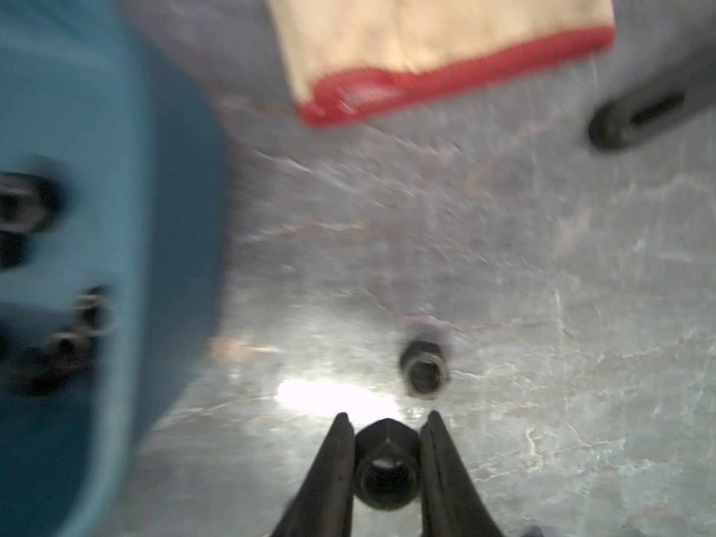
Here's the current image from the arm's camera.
<question>Compute the depth of point x=457, y=300 in camera coordinates.
[A] 5.3 inches
[B] 20.3 inches
[C] 2.7 inches
[D] 10.4 inches</question>
<answer>A</answer>
<question>i need the depth for point x=267, y=248
[A] 3.5 inches
[B] 5.4 inches
[C] 12.8 inches
[D] 8.3 inches</question>
<answer>B</answer>
<question>Is point x=570, y=498 nearer to the point the photo was taken from than point x=617, y=175?
[A] No
[B] Yes</question>
<answer>A</answer>
<question>how far point x=267, y=248 from point x=570, y=498
[A] 12.3 inches
[B] 7.5 inches</question>
<answer>B</answer>
<question>what depth is point x=492, y=307 at
[A] 2.9 inches
[B] 5.3 inches
[C] 1.6 inches
[D] 0.9 inches</question>
<answer>B</answer>
<question>Can you tell how far point x=500, y=426 is from the camera?
[A] 7.9 inches
[B] 2.8 inches
[C] 5.6 inches
[D] 4.0 inches</question>
<answer>C</answer>
